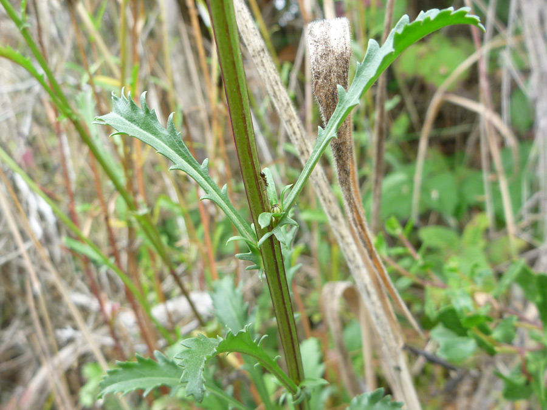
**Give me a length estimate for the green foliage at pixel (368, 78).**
0.080 m

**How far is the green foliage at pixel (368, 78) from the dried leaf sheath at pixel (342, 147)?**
0.033 m

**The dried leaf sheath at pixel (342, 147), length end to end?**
0.095 m

